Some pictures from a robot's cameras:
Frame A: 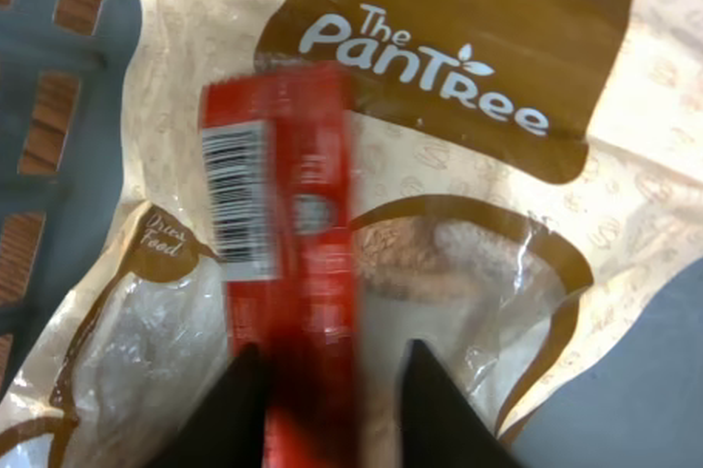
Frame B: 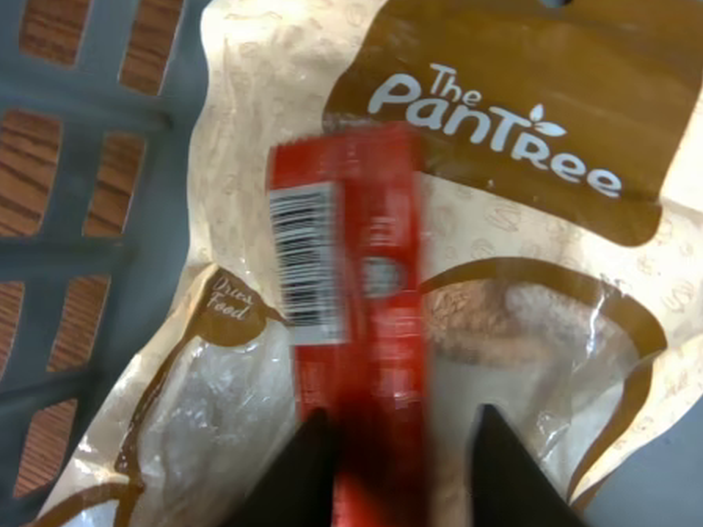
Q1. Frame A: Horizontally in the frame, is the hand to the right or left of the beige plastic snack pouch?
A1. left

